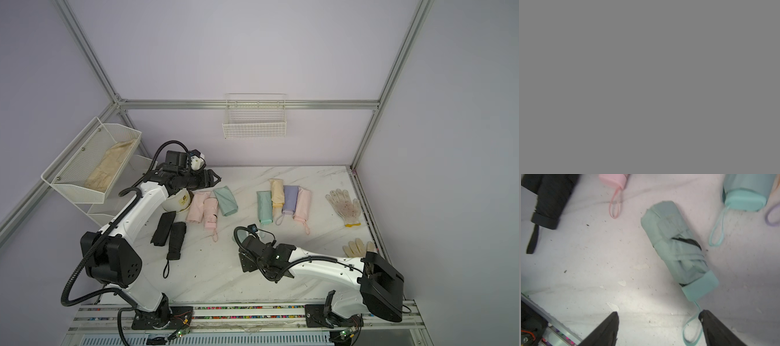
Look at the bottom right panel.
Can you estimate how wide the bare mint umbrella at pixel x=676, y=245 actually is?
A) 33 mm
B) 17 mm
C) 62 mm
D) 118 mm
C
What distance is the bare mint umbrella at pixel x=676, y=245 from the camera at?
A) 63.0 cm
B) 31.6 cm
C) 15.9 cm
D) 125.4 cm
C
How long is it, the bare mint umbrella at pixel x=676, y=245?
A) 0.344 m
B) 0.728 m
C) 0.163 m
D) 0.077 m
C
